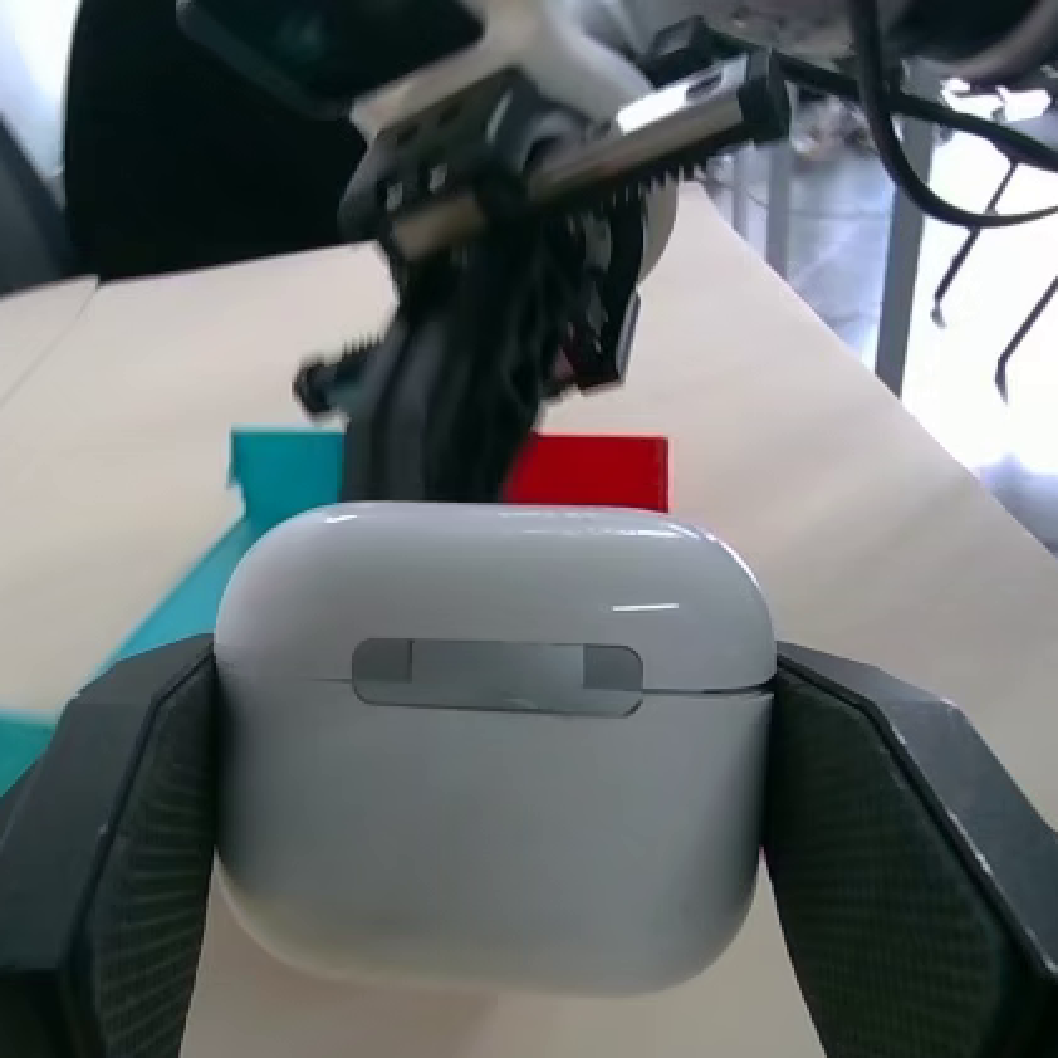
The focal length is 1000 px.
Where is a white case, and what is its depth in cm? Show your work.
Pixel: (496, 735)
Endpoints: (225, 736), (765, 757)
Apparent size = √((765 − 225)² + (757 − 736)²) = 540 px
Physical size ≈ 4.9 cm
Distance = focal length × physical size / apparent size = 1000 × 4.9 / 540 = 9.1 cm
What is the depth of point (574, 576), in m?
0.086
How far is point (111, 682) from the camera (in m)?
0.088
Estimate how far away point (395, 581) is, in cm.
8.7
